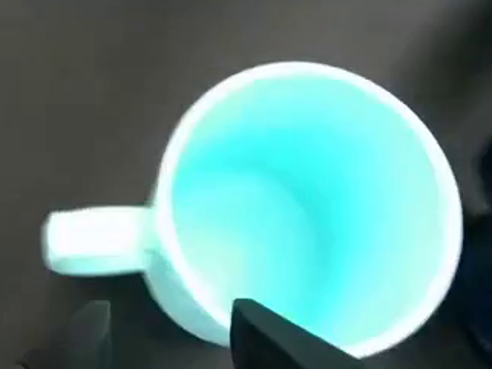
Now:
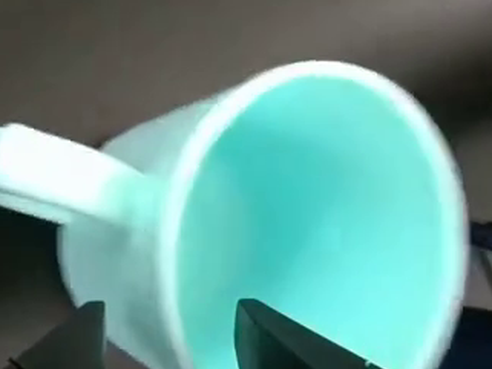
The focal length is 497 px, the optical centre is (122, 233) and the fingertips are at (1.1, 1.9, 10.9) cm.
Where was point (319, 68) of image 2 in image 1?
[261, 72]
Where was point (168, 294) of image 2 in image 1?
[197, 299]
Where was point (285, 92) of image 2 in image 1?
[241, 100]
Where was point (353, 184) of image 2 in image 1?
[351, 164]
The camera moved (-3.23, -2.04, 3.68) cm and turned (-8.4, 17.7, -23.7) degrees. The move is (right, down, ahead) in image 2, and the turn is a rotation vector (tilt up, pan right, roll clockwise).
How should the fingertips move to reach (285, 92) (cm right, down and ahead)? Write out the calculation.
Same point in image 1: (241, 100)
Lens distortion: small
With the camera's turn undone = (241, 100) rotated by (8.4, -17.7, 23.7) degrees = (149, 56)
Disparity in x = 149 − 285 = -136 px
Pixels from centre = 149 − 122 = 27 px
Depth = (focal length × move right − pixels from centre × move ahead) ÷ disparity = (497 × (-3.23) − 27 × 3.68) ÷ (-136) = (-1605.31 − 99.36) ÷ (-136) = -1704.67 ÷ (-136) = 12.5 cm
Right of the camera = (x − centre x) × depth ÷ focal length = (285 − 122) × 12.5 ÷ 497 = 4.1 cm
Down from the camera = (y − centre y) × depth ÷ focal length = (92 − 233) × 12.5 ÷ 497 = -3.5 cm
From the fingertips = (right, down, depth) − fingertips = (4.1, -3.5, 12.5) − (1.1, 1.9, 10.9) = (3.0, -5.4, 1.6) cm
Between the fingers? no
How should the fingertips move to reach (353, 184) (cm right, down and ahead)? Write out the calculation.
Same point in image 1: (351, 164)
Lens distortion: small
With the camera's turn undone = (351, 164) rotated by (8.4, -17.7, 23.7) degrees = (211, 161)
Disparity in x = 211 − 353 = -142 px
Pixels from centre = 211 − 122 = 89 px
Depth = (focal length × move right − pixels from centre × move ahead) ÷ disparity = (497 × (-3.23) − 89 × 3.68) ÷ (-142) = (-1605.31 − 327.52) ÷ (-142) = -1932.83 ÷ (-142) = 13.6 cm
Right of the camera = (x − centre x) × depth ÷ focal length = (353 − 122) × 13.6 ÷ 497 = 6.3 cm
Down from the camera = (y − centre y) × depth ÷ focal length = (184 − 233) × 13.6 ÷ 497 = -1.3 cm
From the fingertips = (right, down, depth) − fingertips = (6.3, -1.3, 13.6) − (1.1, 1.9, 10.9) = (5.2, -3.2, 2.7) cm
Between the fingers? no
